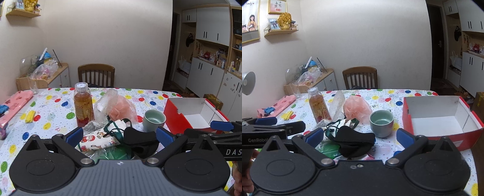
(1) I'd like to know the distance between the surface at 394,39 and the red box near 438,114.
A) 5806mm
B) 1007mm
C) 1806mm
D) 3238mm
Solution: B) 1007mm
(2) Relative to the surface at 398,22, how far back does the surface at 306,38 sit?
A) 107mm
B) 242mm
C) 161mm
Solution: B) 242mm
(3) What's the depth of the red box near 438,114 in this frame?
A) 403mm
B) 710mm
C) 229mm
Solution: A) 403mm
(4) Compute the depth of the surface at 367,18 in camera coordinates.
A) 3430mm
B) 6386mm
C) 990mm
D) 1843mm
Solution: C) 990mm
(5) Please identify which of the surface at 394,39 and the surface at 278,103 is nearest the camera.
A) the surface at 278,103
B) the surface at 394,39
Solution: A) the surface at 278,103
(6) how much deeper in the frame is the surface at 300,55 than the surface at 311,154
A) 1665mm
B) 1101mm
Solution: B) 1101mm
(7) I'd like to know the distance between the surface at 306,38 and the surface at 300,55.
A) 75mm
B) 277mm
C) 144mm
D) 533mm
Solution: B) 277mm
